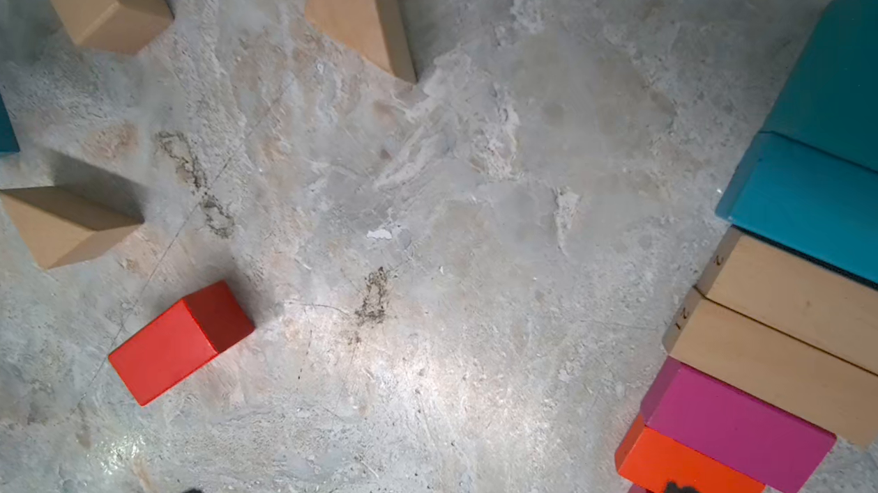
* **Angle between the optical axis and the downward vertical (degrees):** 14
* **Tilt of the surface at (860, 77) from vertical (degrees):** 83
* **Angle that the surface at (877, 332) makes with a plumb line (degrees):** 83
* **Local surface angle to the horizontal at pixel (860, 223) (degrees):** 12
